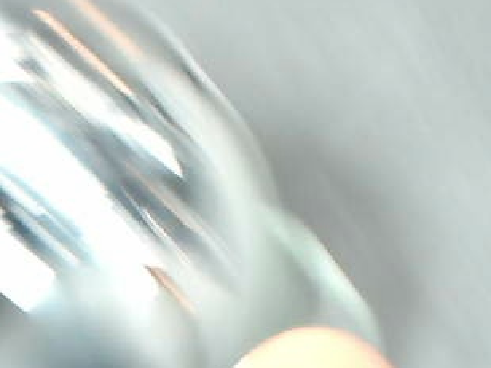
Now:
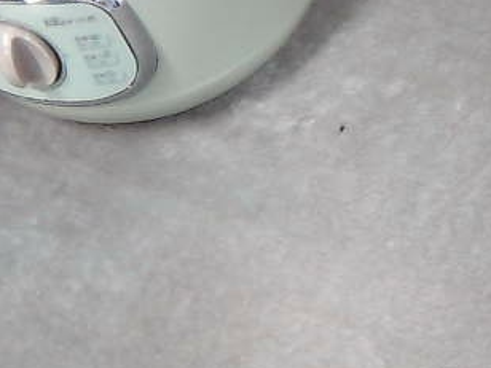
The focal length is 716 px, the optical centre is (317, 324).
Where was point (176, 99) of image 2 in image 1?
out of view
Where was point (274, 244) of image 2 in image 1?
out of view
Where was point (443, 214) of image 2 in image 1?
out of view
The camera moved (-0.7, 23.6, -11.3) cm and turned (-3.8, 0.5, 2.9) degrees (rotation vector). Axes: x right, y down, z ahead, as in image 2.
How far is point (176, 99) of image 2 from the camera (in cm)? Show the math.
Match in image 1: out of view, so can't triangulate
Estimated depth ≈ 40.5 cm
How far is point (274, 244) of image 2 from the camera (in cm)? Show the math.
Match in image 1: out of view, so can't triangulate
Estimated depth ≈ 40.1 cm
